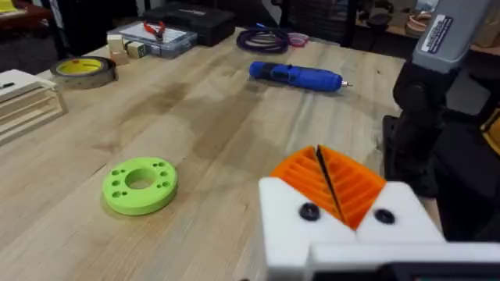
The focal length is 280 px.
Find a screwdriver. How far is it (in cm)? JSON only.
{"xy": [316, 79], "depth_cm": 60.7}
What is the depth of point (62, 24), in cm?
234.2
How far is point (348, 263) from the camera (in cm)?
8.2
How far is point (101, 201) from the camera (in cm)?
34.8
